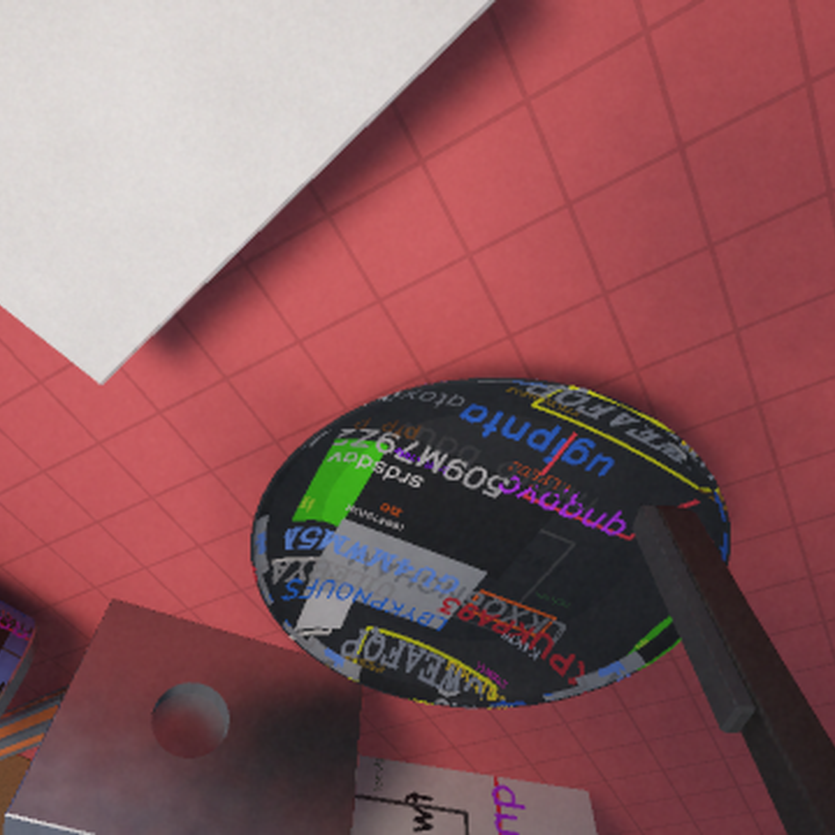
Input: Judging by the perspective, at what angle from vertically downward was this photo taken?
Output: around 35 deg
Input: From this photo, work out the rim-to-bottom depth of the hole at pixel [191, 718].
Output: around 0.3 inches
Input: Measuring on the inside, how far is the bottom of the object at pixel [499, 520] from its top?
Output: around 0.6 inches
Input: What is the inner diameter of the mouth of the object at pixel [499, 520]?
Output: around 5.5 inches
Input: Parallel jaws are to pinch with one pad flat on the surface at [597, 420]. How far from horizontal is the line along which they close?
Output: around 59 deg
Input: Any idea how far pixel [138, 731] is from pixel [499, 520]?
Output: around 5.4 inches
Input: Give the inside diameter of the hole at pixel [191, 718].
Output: around 1.0 inches
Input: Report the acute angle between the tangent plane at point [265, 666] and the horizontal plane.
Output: around 90 deg
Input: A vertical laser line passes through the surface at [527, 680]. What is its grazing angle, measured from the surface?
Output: around 51 deg
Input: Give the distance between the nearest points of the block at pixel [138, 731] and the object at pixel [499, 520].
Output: around 0.7 inches
